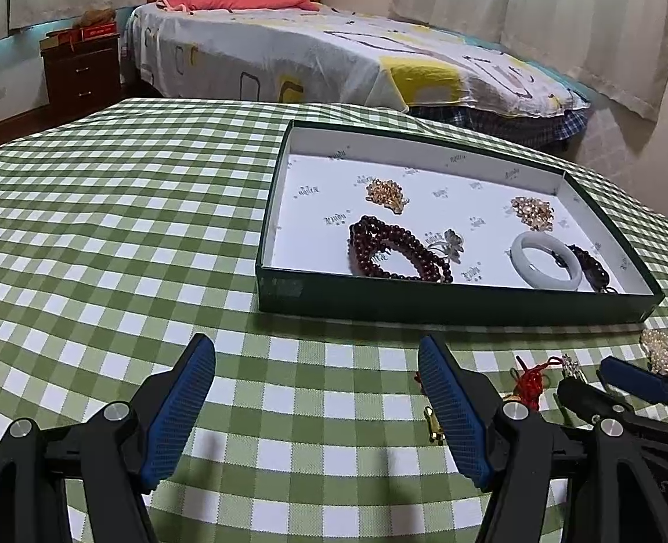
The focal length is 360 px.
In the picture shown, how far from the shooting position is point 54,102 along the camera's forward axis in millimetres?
1336

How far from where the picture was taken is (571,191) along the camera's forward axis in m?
0.343

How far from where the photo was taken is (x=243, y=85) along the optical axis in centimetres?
79.7

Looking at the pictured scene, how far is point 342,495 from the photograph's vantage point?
0.427ft

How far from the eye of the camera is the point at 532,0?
1.158 metres

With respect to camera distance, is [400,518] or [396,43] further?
[396,43]

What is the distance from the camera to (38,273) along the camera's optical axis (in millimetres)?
181

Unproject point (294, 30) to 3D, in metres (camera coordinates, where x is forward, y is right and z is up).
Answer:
(0.637, -0.080, 0.515)

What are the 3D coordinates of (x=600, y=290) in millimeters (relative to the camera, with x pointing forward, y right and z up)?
(251, 235, -21)

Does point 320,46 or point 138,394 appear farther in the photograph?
point 320,46

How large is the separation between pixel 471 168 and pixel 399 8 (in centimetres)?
208.0

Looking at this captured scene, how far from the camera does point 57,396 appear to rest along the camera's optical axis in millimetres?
131

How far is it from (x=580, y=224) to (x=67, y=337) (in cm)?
46.5

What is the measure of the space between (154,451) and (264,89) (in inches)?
32.36

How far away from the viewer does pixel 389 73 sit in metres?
0.508

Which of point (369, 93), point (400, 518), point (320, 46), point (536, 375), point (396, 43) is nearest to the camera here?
point (400, 518)

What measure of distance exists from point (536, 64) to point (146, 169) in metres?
1.815

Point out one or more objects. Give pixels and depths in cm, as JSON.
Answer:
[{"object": "tray", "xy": [433, 308], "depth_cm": 19.5}]
